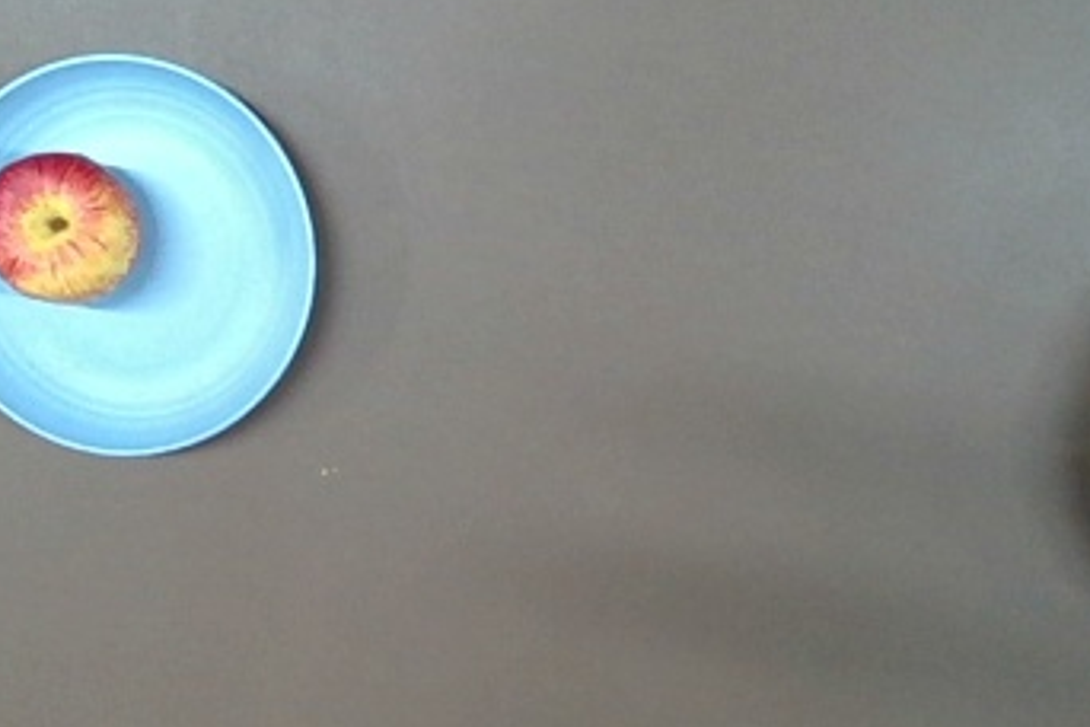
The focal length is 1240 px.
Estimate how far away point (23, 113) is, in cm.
61.4
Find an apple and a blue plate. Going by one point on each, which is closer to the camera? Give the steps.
Apple: pixel (62, 234), depth ≈ 57.0 cm
Blue plate: pixel (141, 371), depth ≈ 64.1 cm
Depths: 57.0 < 64.1
Closer: apple
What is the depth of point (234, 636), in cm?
67.3
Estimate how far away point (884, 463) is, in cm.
63.8
